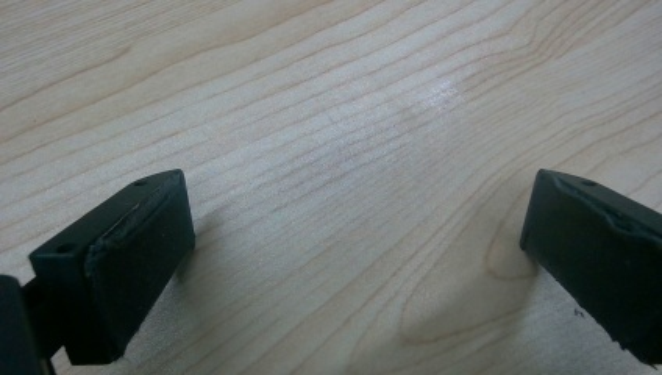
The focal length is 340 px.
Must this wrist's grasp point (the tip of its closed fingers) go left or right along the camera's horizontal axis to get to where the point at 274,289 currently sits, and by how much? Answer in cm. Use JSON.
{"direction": "left", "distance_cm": 2.6}

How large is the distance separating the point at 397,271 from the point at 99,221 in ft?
0.239

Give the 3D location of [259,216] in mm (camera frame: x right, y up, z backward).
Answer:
(-22, -9, -103)

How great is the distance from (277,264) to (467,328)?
0.055 meters

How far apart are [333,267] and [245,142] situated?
0.050 metres

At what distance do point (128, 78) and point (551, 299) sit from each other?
15.4cm

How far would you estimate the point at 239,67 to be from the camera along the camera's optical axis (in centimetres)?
12.3

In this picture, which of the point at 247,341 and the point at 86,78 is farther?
the point at 86,78

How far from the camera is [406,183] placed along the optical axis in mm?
107

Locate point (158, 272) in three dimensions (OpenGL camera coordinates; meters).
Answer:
(-0.037, -0.018, -0.072)

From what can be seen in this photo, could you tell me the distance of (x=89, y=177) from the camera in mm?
108

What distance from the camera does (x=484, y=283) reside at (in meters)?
0.096

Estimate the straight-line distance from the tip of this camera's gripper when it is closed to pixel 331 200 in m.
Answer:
0.012

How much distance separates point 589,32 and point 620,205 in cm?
10.1

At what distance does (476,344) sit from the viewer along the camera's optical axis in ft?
0.293

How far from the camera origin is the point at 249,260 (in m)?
0.098

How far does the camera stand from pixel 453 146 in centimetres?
11.2

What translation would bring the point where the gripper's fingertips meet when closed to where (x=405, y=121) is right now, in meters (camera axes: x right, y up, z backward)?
(0.015, 0.025, -0.004)

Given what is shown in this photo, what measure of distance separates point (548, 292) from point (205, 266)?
98mm

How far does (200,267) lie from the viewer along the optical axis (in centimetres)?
9.7

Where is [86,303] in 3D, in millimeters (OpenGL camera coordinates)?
(-40, -19, -55)

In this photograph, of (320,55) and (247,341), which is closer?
(247,341)

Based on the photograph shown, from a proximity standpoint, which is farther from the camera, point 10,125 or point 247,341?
point 10,125

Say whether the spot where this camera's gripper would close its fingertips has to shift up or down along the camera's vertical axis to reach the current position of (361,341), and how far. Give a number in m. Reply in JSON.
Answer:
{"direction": "down", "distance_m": 0.039}

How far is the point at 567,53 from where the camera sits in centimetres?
12.6
